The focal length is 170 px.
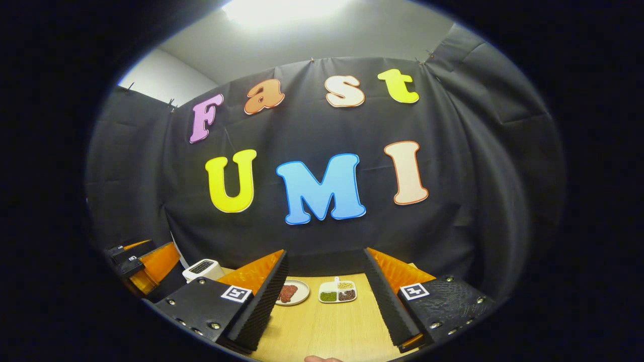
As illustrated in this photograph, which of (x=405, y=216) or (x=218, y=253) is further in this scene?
(x=218, y=253)

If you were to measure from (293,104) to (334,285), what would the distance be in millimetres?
942

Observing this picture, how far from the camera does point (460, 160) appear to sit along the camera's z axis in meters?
0.518

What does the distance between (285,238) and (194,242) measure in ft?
1.960

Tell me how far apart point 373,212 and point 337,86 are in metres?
0.671

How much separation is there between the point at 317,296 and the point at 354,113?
0.904 meters

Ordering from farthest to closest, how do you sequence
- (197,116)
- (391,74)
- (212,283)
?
(197,116)
(391,74)
(212,283)

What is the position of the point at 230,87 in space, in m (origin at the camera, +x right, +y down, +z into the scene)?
(-0.554, -0.657, 0.671)

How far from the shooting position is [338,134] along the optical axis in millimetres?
634

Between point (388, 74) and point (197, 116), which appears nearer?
point (388, 74)

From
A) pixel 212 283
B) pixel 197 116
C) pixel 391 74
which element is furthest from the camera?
pixel 197 116

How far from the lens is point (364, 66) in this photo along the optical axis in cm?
60.0

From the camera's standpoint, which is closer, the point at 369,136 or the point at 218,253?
the point at 369,136

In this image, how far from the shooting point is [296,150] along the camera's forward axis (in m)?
0.653

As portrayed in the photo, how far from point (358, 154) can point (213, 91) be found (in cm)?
100.0

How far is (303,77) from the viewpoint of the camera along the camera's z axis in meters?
0.636

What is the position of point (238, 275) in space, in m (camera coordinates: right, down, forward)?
(-0.059, 0.072, 0.084)

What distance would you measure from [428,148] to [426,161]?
6.8 cm

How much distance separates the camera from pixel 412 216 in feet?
2.025

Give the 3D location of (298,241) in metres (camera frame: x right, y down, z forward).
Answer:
(-0.113, 0.288, 0.680)

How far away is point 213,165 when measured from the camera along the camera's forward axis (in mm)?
681

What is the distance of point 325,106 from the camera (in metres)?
0.631

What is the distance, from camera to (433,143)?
0.573 meters
